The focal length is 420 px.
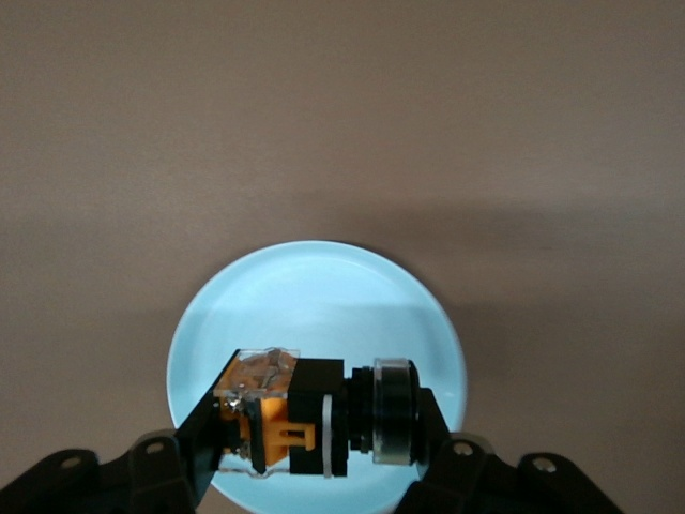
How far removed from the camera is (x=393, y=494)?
27.3 cm

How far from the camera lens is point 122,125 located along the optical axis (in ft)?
0.86

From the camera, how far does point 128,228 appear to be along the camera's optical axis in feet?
0.88

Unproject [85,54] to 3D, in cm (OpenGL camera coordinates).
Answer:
(-16.3, 12.9, -25.6)

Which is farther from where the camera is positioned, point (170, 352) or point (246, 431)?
point (170, 352)

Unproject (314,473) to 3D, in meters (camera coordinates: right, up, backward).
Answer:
(-0.010, -0.068, -0.132)

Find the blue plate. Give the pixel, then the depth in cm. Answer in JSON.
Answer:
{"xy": [321, 305], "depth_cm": 26.6}

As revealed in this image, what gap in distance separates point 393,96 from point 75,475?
0.793 feet

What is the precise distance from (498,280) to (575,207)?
6.8cm

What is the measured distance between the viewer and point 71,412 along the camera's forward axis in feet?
0.92

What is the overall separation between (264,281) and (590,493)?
0.670 ft

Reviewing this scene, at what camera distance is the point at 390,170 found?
0.865 ft

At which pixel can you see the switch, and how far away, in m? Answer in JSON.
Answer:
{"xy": [310, 420], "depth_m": 0.128}

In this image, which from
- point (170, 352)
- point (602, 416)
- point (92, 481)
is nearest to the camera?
point (92, 481)

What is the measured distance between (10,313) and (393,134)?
0.914 ft

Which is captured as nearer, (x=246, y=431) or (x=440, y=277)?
(x=246, y=431)

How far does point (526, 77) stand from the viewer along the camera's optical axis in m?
0.26

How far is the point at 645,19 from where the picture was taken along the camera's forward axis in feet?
0.83

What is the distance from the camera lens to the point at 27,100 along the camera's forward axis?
0.26m
